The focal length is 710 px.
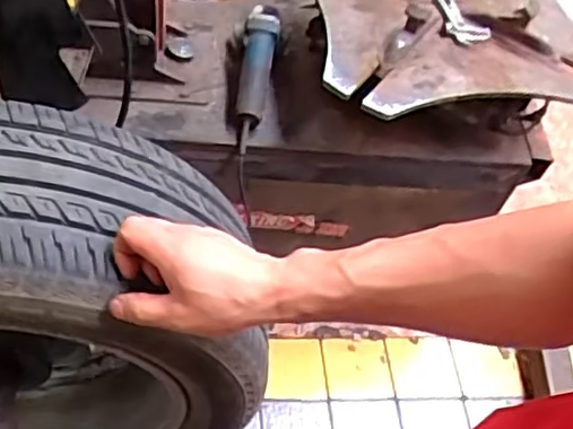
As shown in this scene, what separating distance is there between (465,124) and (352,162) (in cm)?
20.9

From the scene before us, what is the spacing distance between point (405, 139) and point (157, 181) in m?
0.787

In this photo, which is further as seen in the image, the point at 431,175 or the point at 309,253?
the point at 431,175

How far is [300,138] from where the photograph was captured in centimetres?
135.1

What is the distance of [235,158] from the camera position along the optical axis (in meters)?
1.354

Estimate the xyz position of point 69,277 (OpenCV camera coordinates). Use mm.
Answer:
(-173, 50, 553)

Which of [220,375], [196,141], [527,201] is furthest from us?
[527,201]

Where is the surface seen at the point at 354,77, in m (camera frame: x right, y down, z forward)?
(0.109, -0.225, 1.200)

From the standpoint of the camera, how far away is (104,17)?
1.234m

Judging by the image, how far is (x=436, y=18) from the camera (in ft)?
4.175

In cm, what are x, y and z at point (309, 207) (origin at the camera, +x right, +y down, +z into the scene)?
(4.4, -1.4, 147.7)

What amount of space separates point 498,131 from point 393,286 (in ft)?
2.942

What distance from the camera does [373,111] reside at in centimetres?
118.5

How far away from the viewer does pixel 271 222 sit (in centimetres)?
150.6

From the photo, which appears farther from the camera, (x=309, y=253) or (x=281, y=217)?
(x=281, y=217)

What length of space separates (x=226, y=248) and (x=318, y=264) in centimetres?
7.5

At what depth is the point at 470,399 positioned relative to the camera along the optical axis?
1.647 meters

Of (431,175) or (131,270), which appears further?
(431,175)

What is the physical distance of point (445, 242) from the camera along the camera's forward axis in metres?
0.526

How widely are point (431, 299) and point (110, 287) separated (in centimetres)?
25.1

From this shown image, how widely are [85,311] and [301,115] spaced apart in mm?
906

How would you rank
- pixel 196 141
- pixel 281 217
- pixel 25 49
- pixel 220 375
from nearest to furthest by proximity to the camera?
pixel 220 375
pixel 25 49
pixel 196 141
pixel 281 217

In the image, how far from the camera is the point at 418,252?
1.731 feet
